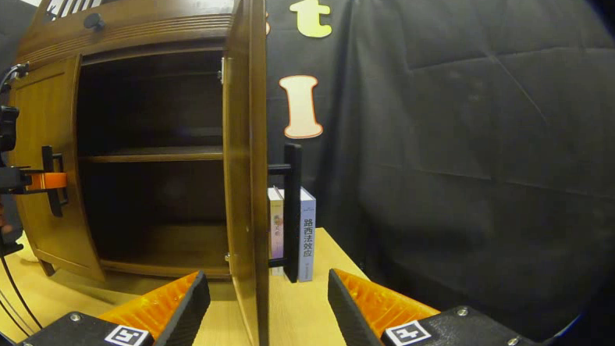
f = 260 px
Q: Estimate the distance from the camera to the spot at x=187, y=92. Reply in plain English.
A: Roughly 0.657 m.
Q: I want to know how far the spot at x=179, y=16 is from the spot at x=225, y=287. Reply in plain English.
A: Close to 0.671 m.
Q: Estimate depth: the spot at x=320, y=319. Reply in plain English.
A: Somewhere near 0.437 m.
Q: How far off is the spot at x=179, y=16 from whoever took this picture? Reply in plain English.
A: The depth is 0.325 m.
